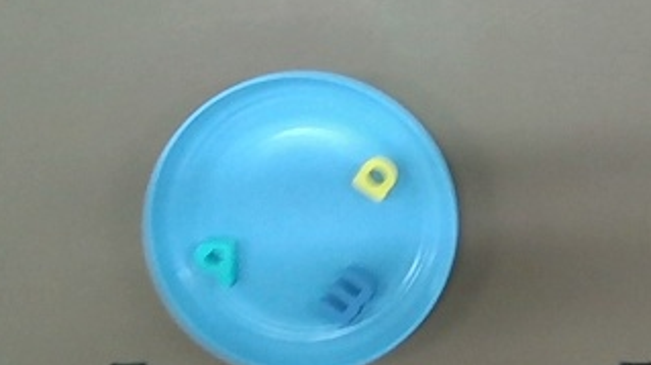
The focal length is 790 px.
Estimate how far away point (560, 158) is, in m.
0.53
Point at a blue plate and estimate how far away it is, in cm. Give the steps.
Location: (296, 266)
Endpoints: (145, 224), (456, 224)
Span in pixels = 456 − 145 = 311 px
True span ≈ 19.7 cm
Distance = focal length × true span / span in pixels = 790 × 19.7 / 311 = 50.0 cm
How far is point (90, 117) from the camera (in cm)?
51.6
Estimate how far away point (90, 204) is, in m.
0.52
